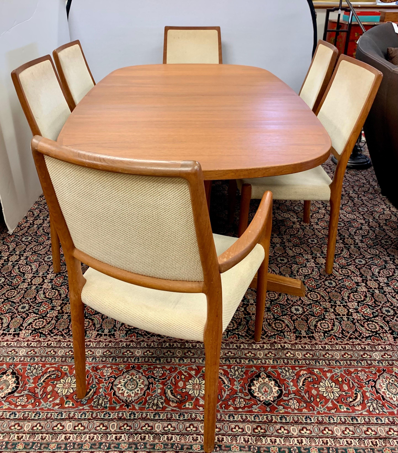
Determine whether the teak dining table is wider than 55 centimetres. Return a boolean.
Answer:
True
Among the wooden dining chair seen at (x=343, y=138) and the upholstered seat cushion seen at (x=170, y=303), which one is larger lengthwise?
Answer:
Between the wooden dining chair seen at (x=343, y=138) and the upholstered seat cushion seen at (x=170, y=303), the one that would be longer end to end is the wooden dining chair.
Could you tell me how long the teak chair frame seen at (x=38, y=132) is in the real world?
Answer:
Tip to tip, the teak chair frame seen at (x=38, y=132) measures about 82 centimetres.
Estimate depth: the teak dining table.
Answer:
From the lens, the teak dining table is about 225 centimetres away.
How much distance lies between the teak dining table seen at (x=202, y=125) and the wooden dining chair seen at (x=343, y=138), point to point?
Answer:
The actual distance between the teak dining table seen at (x=202, y=125) and the wooden dining chair seen at (x=343, y=138) is close to 59 centimetres.
